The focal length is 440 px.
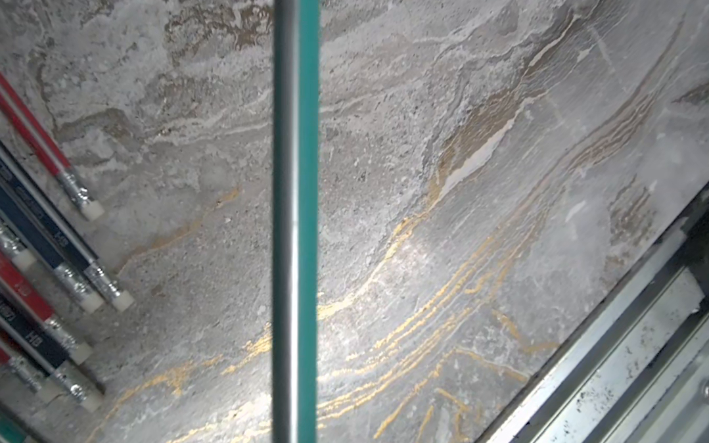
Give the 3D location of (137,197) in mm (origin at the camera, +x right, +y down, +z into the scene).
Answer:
(-82, -8, 158)

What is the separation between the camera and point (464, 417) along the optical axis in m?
0.21

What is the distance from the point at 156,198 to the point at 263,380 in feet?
0.26

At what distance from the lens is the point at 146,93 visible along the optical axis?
160mm

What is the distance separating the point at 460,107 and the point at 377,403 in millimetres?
128

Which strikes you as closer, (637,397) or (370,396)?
(370,396)

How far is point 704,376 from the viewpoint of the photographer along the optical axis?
25.1 cm

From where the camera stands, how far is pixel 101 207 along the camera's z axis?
0.15m

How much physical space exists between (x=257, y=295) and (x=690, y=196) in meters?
0.23

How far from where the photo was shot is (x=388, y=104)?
0.20m

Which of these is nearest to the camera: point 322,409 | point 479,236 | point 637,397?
point 322,409

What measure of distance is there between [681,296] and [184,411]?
252mm

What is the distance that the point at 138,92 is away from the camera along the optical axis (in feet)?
0.52

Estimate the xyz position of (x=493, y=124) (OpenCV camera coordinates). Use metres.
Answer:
(0.061, -0.041, 0.214)

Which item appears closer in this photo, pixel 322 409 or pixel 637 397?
pixel 322 409

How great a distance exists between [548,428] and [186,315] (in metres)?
0.18

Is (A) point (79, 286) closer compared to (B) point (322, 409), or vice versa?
(A) point (79, 286)

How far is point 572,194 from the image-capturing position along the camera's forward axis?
22.9 cm

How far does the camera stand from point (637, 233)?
0.24 m

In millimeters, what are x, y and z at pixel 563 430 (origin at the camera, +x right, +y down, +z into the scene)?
(100, 96, 224)

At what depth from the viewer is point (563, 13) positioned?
0.749 feet

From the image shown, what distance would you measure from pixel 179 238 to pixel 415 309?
0.10 m

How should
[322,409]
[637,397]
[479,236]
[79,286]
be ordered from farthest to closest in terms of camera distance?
1. [637,397]
2. [479,236]
3. [322,409]
4. [79,286]
